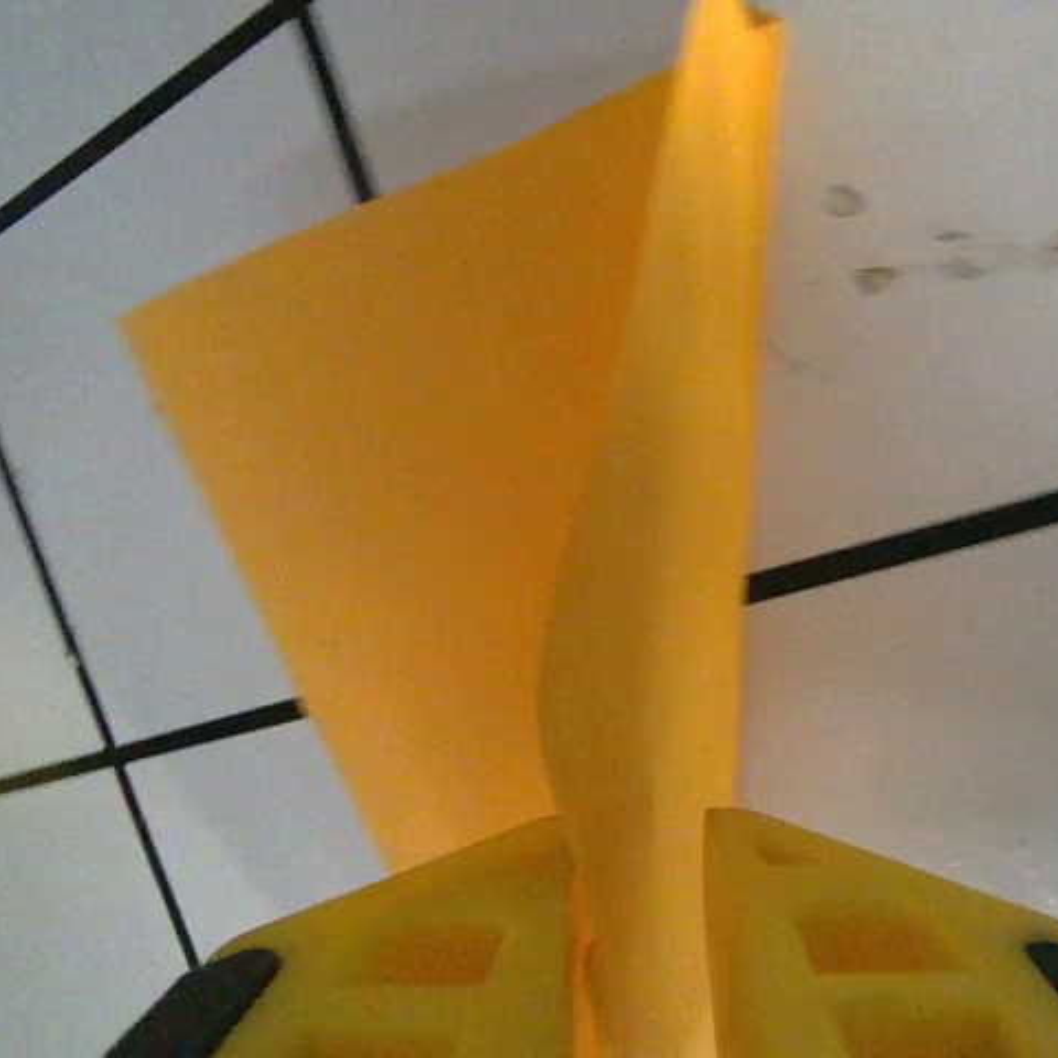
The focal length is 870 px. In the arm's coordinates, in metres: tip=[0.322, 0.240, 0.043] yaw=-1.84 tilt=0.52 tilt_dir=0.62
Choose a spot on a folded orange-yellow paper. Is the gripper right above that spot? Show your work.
Folded orange-yellow paper: at (583, 508)
Going straight down, the gripper lands at: (708, 784)
Error right in the image ≈ -0.017 m
Error up in the image ≈ 0.035 m
Image right, in the arm's axes = (cos(yaw), sin(yaw)) = (cos(-1.84), sin(-1.84)) = (-0.266, -0.964)
Image up, in the arm's axes = (-sin(yaw), cos(yaw)) = (0.964, -0.266)
Move = error right × image right + error up × image up = -0.017 × (-0.266, -0.964) + 0.035 × (0.964, -0.266) = (0.038, 0.007) m
Target = tip + move = (0.322, 0.240) + (0.038, 0.007) = (0.360, 0.247) m
Length of the move = √(0.038² + 0.007²) = 0.039 m
Lined up (within 0.02 m)? 0.039 ≥ 0.02, so no
